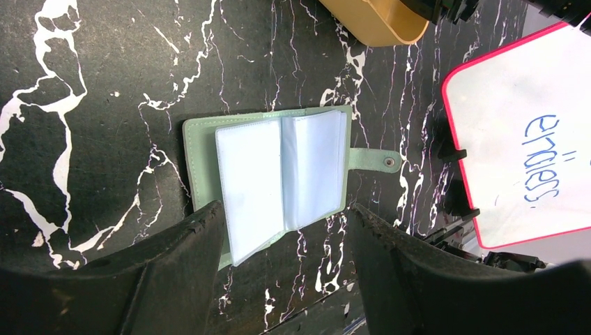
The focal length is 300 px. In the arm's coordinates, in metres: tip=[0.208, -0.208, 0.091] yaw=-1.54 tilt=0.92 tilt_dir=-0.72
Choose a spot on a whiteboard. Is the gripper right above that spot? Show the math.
Whiteboard: at (518, 92)
Spot straight below the gripper: (229, 182)
Error right in the picture ≈ 0.351 m
Error up in the picture ≈ 0.055 m
Picture right, in the arm's axes = (cos(yaw), sin(yaw)) = (cos(-1.54), sin(-1.54)) = (0.031, -1.000)
Picture up, in the arm's axes = (-sin(yaw), cos(yaw)) = (1.000, 0.031)
Move = error right × picture right + error up × picture up = 0.351 × (0.031, -1.000) + 0.055 × (1.000, 0.031) = (0.066, -0.349) m
New position = tip + move = (0.208, -0.208) + (0.066, -0.349) = (0.274, -0.557) m
Distance to move = √(0.066² + (-0.349)²) = 0.355 m
Lined up (within 0.02 m)? 0.355 ≥ 0.02, so no
